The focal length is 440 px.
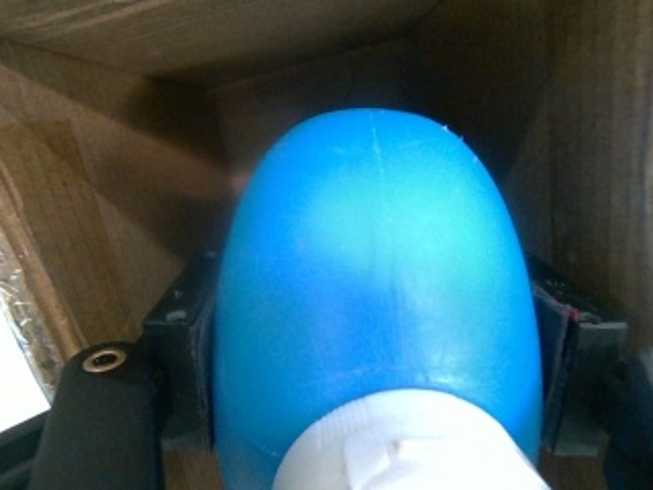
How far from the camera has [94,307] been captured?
0.256ft

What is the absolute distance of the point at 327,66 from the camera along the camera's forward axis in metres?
0.208

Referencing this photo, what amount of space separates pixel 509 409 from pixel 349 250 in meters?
0.035

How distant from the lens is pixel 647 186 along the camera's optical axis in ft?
0.233

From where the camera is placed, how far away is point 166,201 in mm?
129

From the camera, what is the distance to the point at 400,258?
7.1 cm

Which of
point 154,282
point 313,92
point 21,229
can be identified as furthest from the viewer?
point 313,92

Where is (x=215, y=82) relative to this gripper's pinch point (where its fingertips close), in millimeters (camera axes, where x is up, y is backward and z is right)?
(78, -77, -56)

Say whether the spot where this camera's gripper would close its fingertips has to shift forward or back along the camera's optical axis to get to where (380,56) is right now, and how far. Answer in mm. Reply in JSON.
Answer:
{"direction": "forward", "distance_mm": 91}

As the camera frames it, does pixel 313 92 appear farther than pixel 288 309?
Yes

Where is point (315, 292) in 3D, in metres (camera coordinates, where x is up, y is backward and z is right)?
(-0.008, -0.070, -0.002)

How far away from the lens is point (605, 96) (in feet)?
0.250

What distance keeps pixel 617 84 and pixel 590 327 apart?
40 millimetres

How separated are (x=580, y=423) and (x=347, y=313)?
4.6cm

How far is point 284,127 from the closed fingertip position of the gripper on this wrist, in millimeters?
124

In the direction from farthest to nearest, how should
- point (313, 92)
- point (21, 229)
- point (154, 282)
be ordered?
point (313, 92)
point (154, 282)
point (21, 229)

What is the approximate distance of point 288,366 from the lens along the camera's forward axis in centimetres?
6.7

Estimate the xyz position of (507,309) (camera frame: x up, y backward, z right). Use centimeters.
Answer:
(-1.1, -7.3, 3.0)

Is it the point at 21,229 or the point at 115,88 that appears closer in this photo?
the point at 21,229

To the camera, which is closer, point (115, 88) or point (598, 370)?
point (598, 370)

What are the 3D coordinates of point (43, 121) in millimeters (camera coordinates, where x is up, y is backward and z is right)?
(22, -77, -50)

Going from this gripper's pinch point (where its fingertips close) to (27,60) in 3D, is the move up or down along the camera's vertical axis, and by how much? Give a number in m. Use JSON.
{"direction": "up", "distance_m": 0.039}

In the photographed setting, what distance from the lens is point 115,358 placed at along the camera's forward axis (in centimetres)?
6.6

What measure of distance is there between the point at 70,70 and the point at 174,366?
63 mm

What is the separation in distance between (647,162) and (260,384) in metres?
0.070

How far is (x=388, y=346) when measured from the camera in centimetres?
6.7
